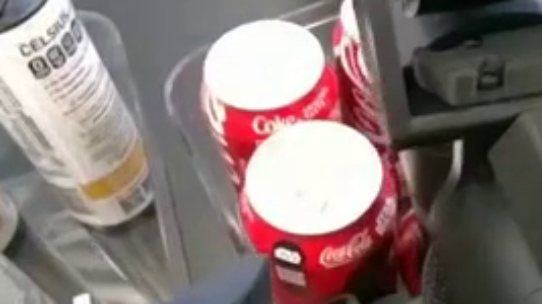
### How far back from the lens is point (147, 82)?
about 0.532 m

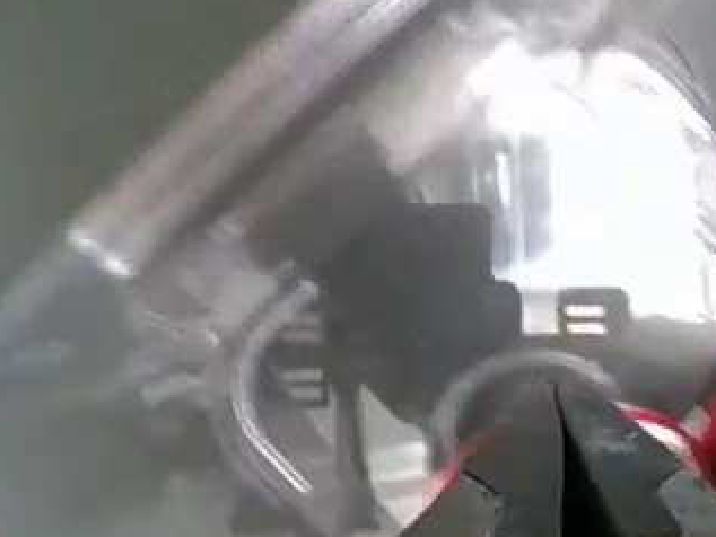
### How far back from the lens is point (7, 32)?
about 0.208 m

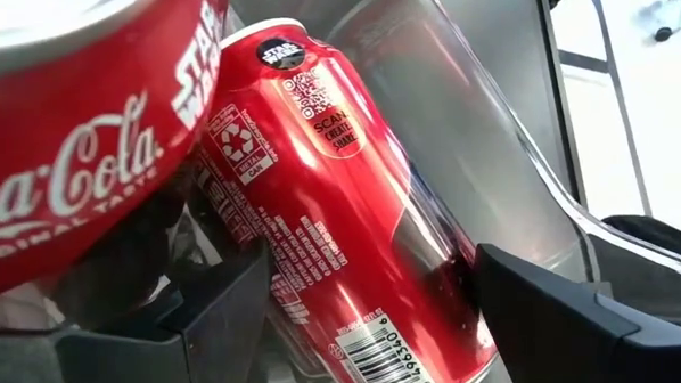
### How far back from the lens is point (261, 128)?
about 0.096 m

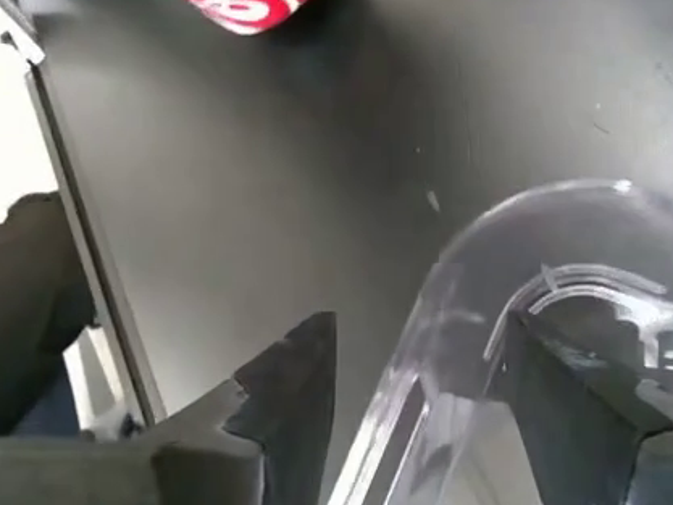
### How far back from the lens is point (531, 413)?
about 0.088 m

